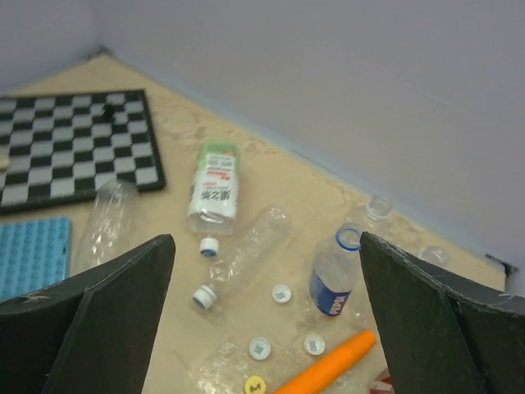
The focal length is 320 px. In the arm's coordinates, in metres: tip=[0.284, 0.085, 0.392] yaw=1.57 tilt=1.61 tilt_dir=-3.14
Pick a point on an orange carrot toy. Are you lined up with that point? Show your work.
Orange carrot toy: pixel (316, 377)
Going straight down, the gripper lands: below the image
Gap right in the image: about 0.114 m
Gap up in the image: about 0.024 m
Image right, in the arm's axes = (cos(yaw), sin(yaw)) = (cos(1.57), sin(1.57)) = (0.001, 1.000)
Image up, in the arm's axes = (-sin(yaw), cos(yaw)) = (-1.000, 0.001)
Move = gap right * image right + gap up * image up = 0.114 * (0.001, 1.000) + 0.024 * (-1.000, 0.001) = (-0.024, 0.114) m
Goal = tip + move = (0.284, 0.085) + (-0.024, 0.114) = (0.260, 0.199) m
Distance to move = sqrt((-0.024)^2 + 0.114^2) = 0.116 m
Lined up (within 0.02 m)? 0.116 >= 0.02, so no
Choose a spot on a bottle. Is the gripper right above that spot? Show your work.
Bottle: pixel (271, 227)
Going straight down, the gripper lands: below the image
Gap right in the image: about 0.049 m
Gap up in the image: about 0.240 m
Image right, in the arm's axes = (cos(yaw), sin(yaw)) = (cos(1.57), sin(1.57)) = (0.001, 1.000)
Image up, in the arm's axes = (-sin(yaw), cos(yaw)) = (-1.000, 0.001)
Move = gap right * image right + gap up * image up = 0.049 * (0.001, 1.000) + 0.240 * (-1.000, 0.001) = (-0.240, 0.049) m
Goal = tip + move = (0.284, 0.085) + (-0.240, 0.049) = (0.044, 0.134) m
Distance to move = sqrt((-0.240)^2 + 0.049^2) = 0.245 m
Lined up (within 0.02 m)? 0.245 >= 0.02, so no
